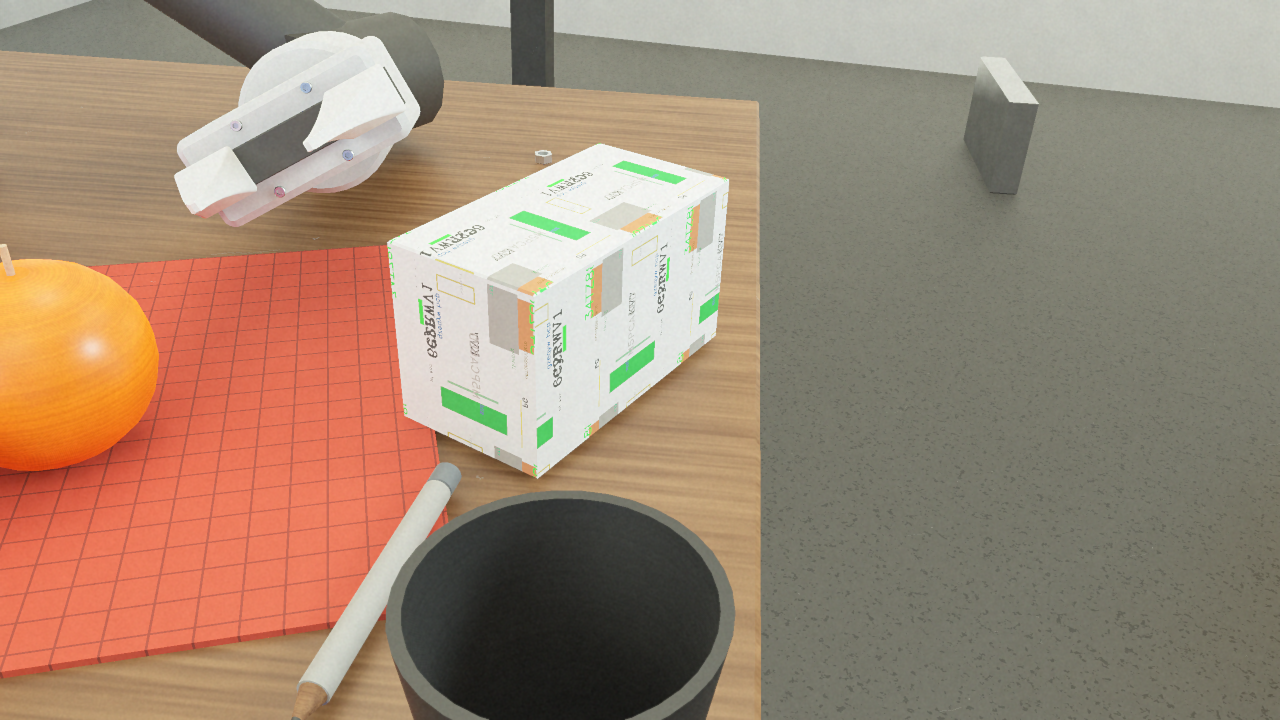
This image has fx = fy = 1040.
Prompt: The spot at x=894, y=568 closer than the pen at x=373, y=594? Return a boolean.
Response: False

Prompt: Using depth, how far is the spot at x=544, y=393 from the box at x=556, y=301 (cm)?
Response: 3.3

Prompt: Work out which of the spot at x=512, y=546 and the spot at x=454, y=441 is closer to the camera.
Response: spot at x=512, y=546

Prompt: Next, the distance between the spot at x=454, y=441 and the pen at x=373, y=594. Answer in cm.
Response: 9.2

Prompt: What's the camera depth reading for the spot at x=774, y=495 (cm)?
Response: 140.8

Prompt: Depth to the spot at x=702, y=134, please. Answer in cm.
Response: 68.0

